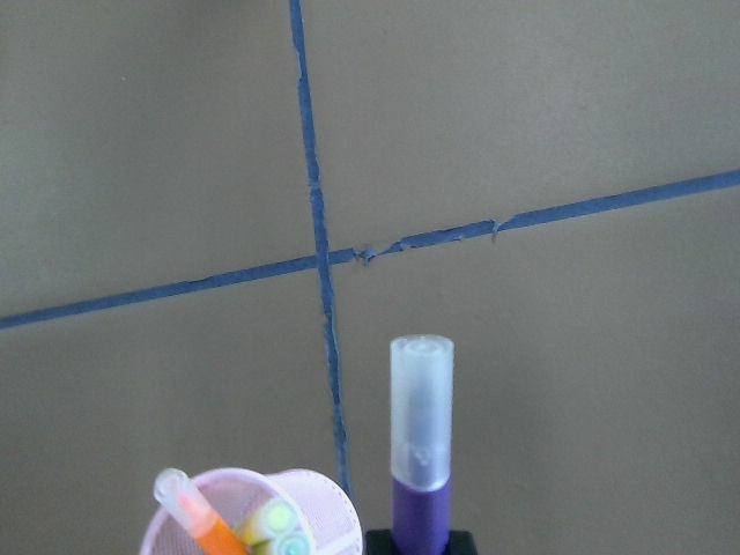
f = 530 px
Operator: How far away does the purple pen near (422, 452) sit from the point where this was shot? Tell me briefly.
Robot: Roughly 138 millimetres.
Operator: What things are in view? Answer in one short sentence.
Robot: There is a purple pen with a clear cap, a pale cup holding an orange pen and other pens, and blue tape lines on a grey-brown surface.
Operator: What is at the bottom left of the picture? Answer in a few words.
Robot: A pale cup holding pens
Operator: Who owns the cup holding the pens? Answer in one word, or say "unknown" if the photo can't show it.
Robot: Unknown
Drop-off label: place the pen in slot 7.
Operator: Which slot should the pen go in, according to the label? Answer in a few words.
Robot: Slot 7
